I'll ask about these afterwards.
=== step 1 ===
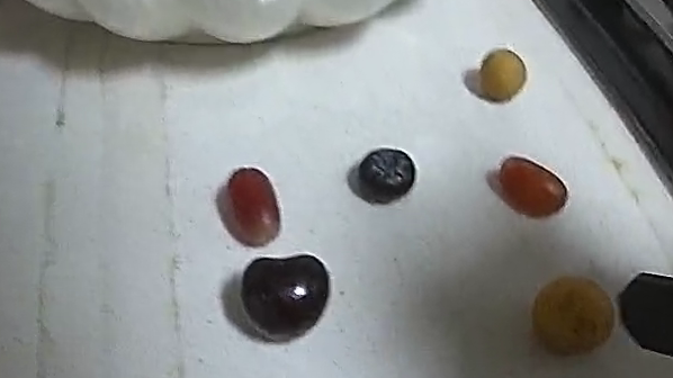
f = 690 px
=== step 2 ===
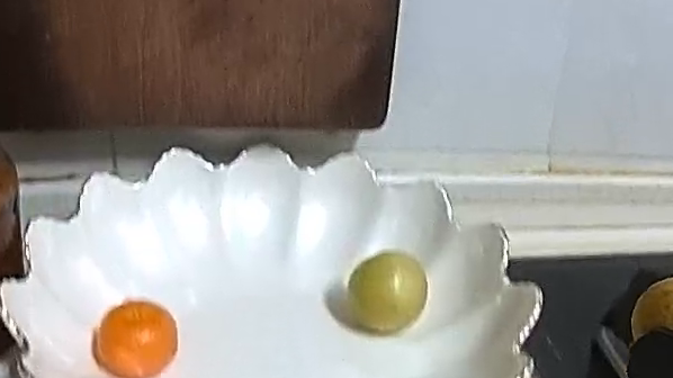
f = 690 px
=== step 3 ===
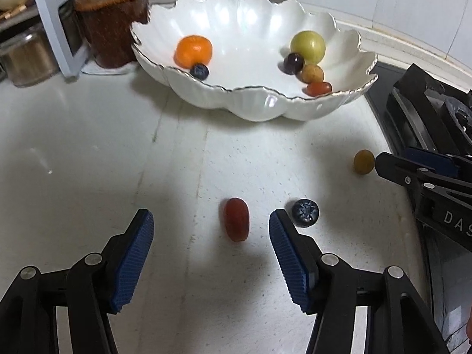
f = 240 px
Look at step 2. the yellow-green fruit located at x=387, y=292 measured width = 5 centimeters
